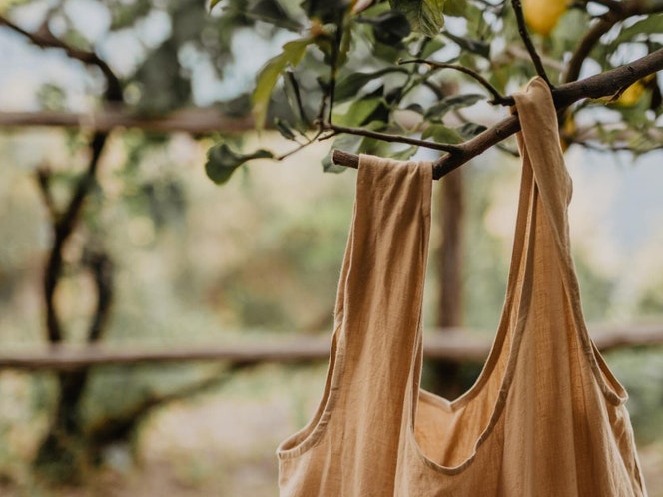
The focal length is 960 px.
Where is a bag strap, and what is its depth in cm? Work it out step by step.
Location: (557, 209)
Edge pixels: (529, 83), (610, 401)
Apparent span = sqrt((610 - 529)**2 + (401 - 83)**2) = 328 px
True span ~ 28.1 cm
Distance from the camera = focal length * true span / apparent span = 960 * 28.1 / 328 = 82.2 cm
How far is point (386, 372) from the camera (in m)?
0.87
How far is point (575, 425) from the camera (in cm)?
85.4
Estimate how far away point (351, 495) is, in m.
0.89
